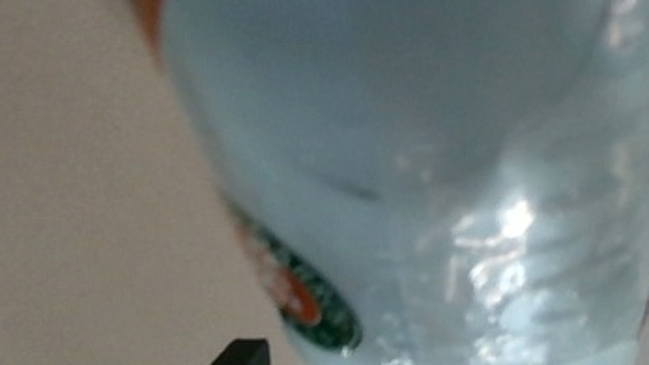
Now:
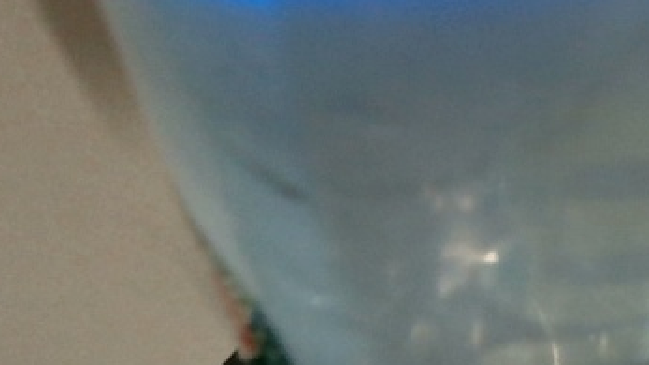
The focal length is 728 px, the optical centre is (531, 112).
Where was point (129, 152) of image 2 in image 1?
[120, 134]
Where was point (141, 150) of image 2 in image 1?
[130, 132]
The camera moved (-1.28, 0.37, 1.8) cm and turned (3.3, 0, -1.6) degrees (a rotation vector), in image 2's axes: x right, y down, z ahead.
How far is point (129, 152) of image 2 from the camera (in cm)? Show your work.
Match in image 1: (120, 134)
Lens distortion: small
Without the rotation = (120, 134) rotated by (-3.3, 0, 1.6) degrees = (118, 165)
Disparity in y = 165 - 152 = 13 px
Pixels from centre = 165 - 112 = 53 px
Depth = (focal length * move down - pixels from centre * move ahead) / disparity = (728 * 0.37 - 53 * 1.8) / 13 = (269.36 - 95.4) / 13 = 173.96 / 13 = 13.4 cm
